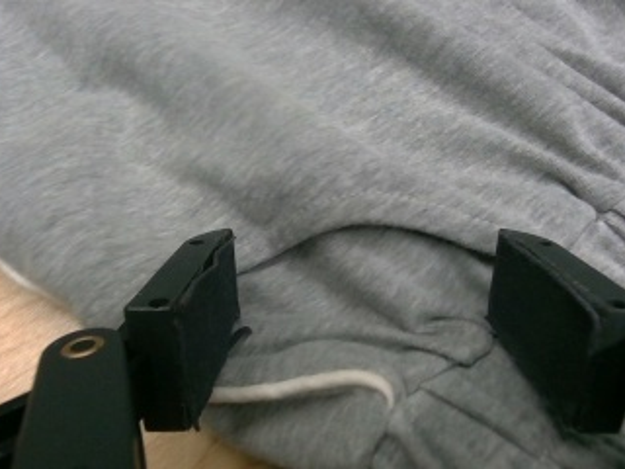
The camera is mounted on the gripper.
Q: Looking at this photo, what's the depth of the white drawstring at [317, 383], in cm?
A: 8.4 centimetres.
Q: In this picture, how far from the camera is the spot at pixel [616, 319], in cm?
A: 6.4 centimetres.
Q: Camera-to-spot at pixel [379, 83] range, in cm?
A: 14.0 centimetres.
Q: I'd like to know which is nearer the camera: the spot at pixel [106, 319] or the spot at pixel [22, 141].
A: The spot at pixel [106, 319].
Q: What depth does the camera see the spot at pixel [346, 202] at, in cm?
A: 10.3 centimetres.
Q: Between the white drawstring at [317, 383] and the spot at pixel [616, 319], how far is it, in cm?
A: 5.3 centimetres.
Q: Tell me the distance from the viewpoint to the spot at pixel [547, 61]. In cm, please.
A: 14.9 centimetres.
